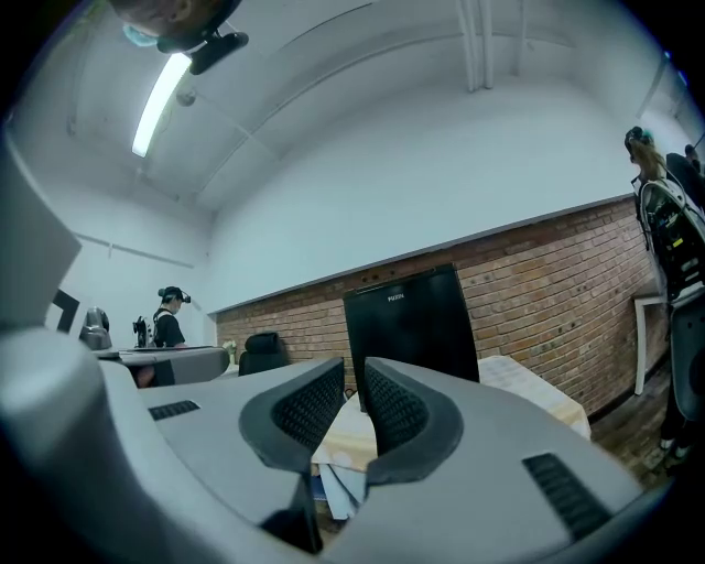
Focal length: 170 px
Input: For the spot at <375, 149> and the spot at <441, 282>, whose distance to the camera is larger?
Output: spot at <375, 149>
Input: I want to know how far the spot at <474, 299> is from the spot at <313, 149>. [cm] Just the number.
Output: 194.4
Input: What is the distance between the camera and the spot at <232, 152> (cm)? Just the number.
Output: 151.6
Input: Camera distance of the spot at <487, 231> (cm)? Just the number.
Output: 75.8
